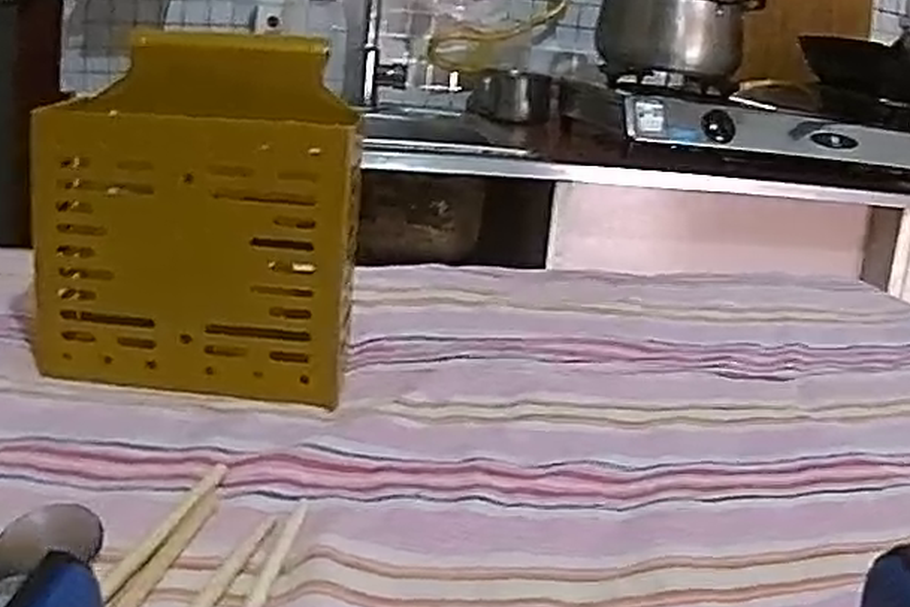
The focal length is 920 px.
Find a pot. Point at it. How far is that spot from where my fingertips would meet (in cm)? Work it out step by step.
Where the fingertips would meet: pixel (485, 536), depth ~ 12.9 cm
Pot: pixel (661, 20), depth ~ 136.7 cm
Forward = object depth - fingertip depth = 136.7 - 12.9 = 123.8 cm
Right of the fingertips ~ 28.2 cm
Down from the fingertips ~ -44.2 cm
Straight-line distance = sqrt(forward**2 + right**2 + down**2) = sqrt(123.8**2 + 28.2**2 + (-44.2)**2) = 134.4 cm
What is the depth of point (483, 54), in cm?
167.2
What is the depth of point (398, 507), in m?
0.331
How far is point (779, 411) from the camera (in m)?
0.441
